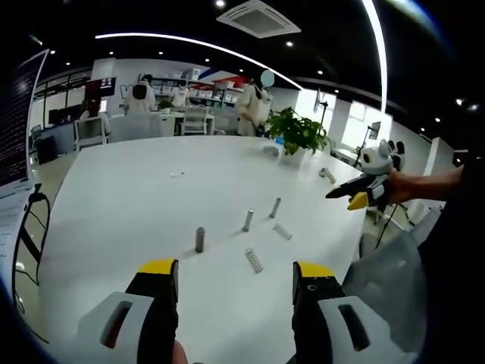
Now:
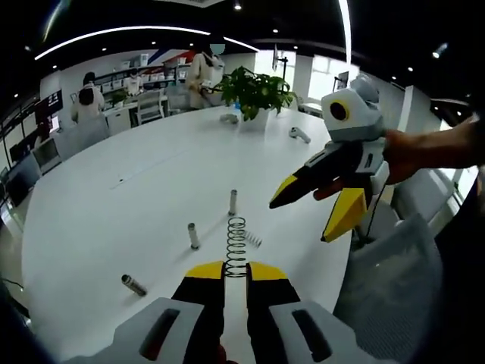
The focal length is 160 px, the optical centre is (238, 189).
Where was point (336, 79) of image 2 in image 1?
[368, 128]
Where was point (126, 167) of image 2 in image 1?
[185, 165]
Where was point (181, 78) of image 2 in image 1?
[227, 101]
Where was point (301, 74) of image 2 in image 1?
[339, 119]
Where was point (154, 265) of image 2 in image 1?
[212, 234]
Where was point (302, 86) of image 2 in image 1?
[338, 130]
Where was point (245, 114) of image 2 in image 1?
[286, 149]
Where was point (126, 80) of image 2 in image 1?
[174, 88]
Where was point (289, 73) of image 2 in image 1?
[327, 117]
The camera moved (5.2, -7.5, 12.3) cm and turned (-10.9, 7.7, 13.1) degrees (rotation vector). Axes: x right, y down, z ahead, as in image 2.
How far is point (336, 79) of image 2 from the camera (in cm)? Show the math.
In image 1: (368, 128)
Lens distortion: too large to triangulate
Depth by eye ≈ 182.6 cm
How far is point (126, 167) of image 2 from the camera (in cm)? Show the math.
In image 1: (185, 165)
Lens distortion: too large to triangulate
Depth by eye ≈ 44.7 cm
